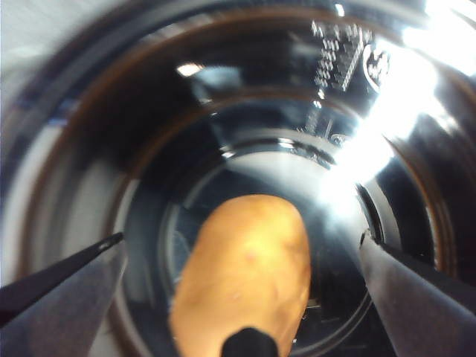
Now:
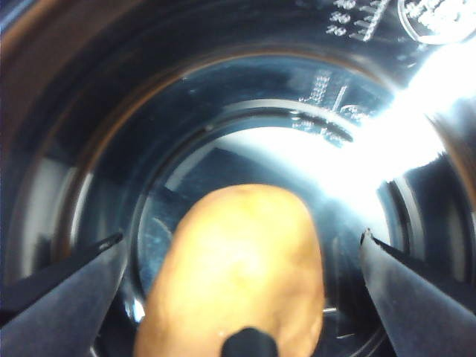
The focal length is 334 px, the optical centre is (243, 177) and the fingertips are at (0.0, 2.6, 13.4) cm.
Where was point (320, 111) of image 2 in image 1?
[313, 140]
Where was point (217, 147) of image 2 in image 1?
[230, 168]
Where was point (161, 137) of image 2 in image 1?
[187, 158]
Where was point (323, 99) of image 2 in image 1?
[315, 130]
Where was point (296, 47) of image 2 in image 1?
[292, 93]
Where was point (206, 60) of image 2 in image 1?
[227, 99]
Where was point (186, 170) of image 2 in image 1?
[205, 186]
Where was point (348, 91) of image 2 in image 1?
[335, 127]
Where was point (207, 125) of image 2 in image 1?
[225, 151]
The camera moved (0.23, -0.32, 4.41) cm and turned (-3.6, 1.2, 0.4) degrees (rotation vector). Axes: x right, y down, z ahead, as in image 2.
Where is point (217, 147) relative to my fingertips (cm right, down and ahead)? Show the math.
In image 1: (230, 168)
Lens distortion: small
Corrected for the turn = (230, 168) rotated by (3.6, -1.2, -0.4) degrees = (223, 147)
Disparity in x = 223 − 217 = 6 px, too small to triangulate
Depth ≈ 18.4 cm
Right of the camera = (x − centre x) × depth ÷ focal length = (217 − 243) × 18.4 ÷ 334 = -1.4 cm
Down from the camera = (y − centre y) × depth ÷ focal length = (147 − 177) × 18.4 ÷ 334 = -1.7 cm
Offset = (right, down, depth) − fingertips = (-1.4, -1.7, 18.4) − (0.0, 2.6, 13.4) = (-1.4, -4.3, 5.0) cm
Between the fingers? no
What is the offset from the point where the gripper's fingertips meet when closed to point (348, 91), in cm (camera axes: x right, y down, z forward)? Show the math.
In image 1: (335, 127)
Lens distortion: small
Corrected for the turn = (335, 127) rotated by (3.6, -1.2, -0.4) degrees = (328, 105)
Disparity in x = 328 − 348 = -20 px
Pixels from centre = 328 − 243 = 85 px
Depth = (focal length × move right − pixels from centre × move ahead) ÷ disparity = (334 × 0.23 − 85 × 4.41) ÷ (-20) = (76.82 − 374.85) ÷ (-20) = -298.03 ÷ (-20) = 14.9 cm
Right of the camera = (x − centre x) × depth ÷ focal length = (348 − 243) × 14.9 ÷ 334 = 4.7 cm
Down from the camera = (y − centre y) × depth ÷ focal length = (91 − 177) × 14.9 ÷ 334 = -3.8 cm
Offset = (right, down, depth) − fingertips = (4.7, -3.8, 14.9) − (0.0, 2.6, 13.4) = (4.7, -6.4, 1.5) cm
Between the fingers? no
